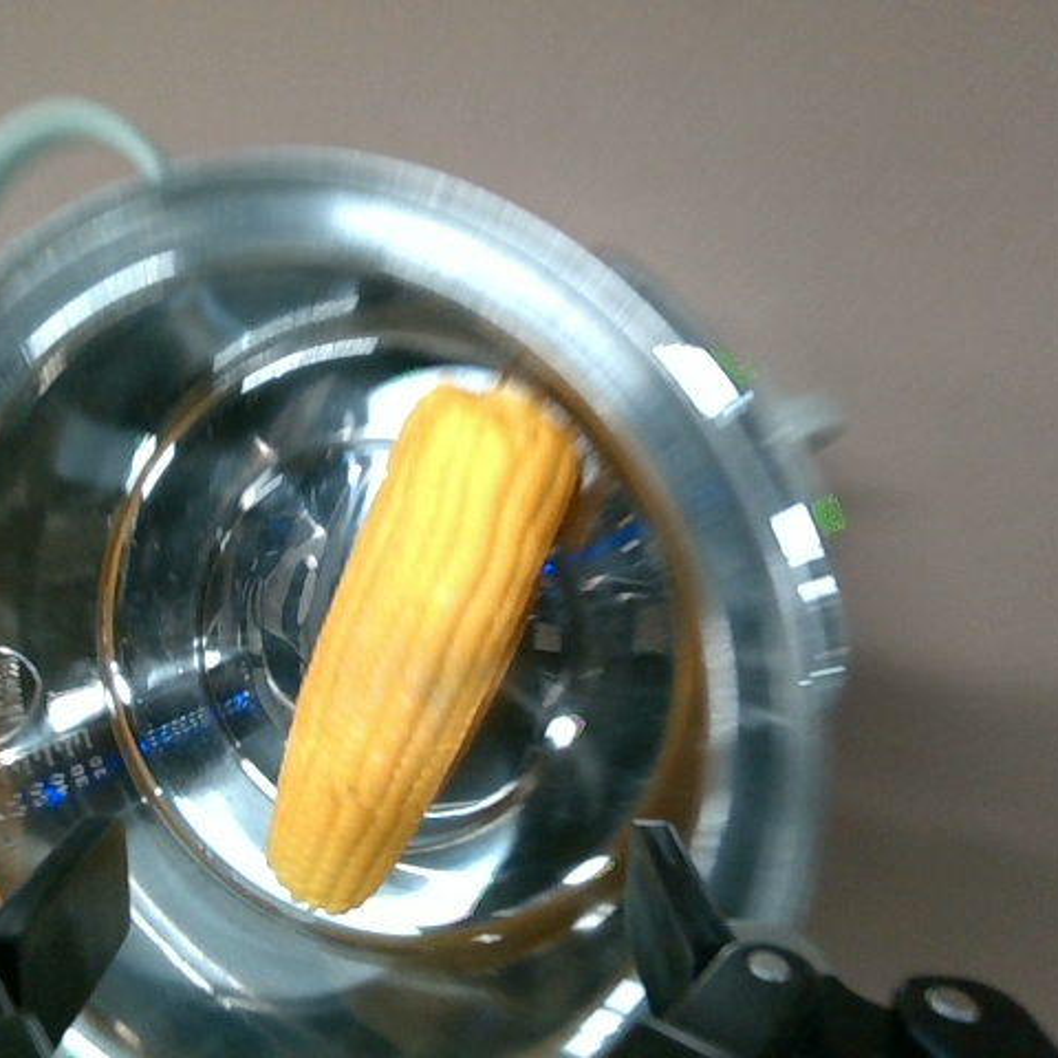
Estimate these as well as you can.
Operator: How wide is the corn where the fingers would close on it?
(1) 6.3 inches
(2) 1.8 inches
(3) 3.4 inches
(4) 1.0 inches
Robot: 2
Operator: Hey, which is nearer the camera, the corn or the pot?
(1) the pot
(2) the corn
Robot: 1
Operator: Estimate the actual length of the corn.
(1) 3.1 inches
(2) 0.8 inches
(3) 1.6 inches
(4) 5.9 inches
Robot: 4
